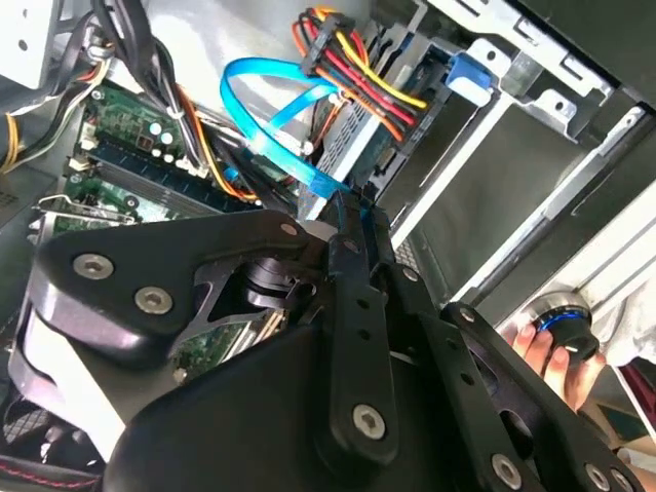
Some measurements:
### Is it point <347, 105> or point <267, 392> that's closer to the camera?
Point <267, 392> is closer.

### Give me the depth of point <326, 88>. (in cm)
I'd estimate 22.9 cm.

### Who is nearer to the camera, point <575, 148> or point <633, 390>?
Point <575, 148>.

